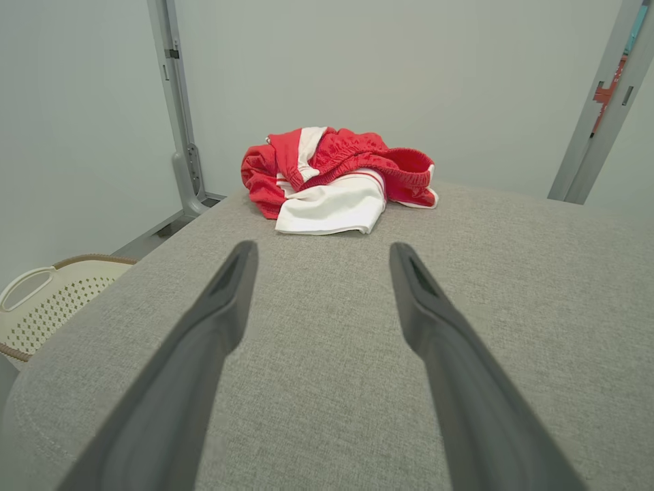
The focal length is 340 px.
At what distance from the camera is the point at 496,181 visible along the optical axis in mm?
765

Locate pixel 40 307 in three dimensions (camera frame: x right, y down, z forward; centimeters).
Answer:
(-54.3, 11.8, 59.5)

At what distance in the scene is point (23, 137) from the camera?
0.535m

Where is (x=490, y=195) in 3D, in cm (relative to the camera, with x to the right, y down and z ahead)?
(22.5, -6.9, 46.1)

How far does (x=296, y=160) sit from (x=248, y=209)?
0.087m

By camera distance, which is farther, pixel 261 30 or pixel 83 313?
pixel 261 30

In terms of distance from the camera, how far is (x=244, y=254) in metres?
0.096

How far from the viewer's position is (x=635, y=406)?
211mm

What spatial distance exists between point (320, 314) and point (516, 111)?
0.663 meters

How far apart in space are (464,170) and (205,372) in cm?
81.6

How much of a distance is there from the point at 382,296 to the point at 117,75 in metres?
0.756

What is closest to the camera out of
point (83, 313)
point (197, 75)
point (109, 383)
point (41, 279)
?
point (109, 383)

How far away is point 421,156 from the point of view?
0.422 metres

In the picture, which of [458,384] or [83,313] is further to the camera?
[83,313]

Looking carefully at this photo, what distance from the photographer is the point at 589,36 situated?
1.914 ft

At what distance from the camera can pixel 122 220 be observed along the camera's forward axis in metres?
0.773

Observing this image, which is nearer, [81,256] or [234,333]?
[234,333]

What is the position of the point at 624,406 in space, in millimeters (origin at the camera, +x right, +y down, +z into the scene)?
(189, 103, 212)

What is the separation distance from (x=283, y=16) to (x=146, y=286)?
715 mm

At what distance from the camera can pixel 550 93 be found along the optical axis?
0.647 meters

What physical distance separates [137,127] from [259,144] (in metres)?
0.310

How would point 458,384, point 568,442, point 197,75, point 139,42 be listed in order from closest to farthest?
point 458,384 < point 568,442 < point 139,42 < point 197,75

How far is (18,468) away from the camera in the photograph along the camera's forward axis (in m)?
0.199
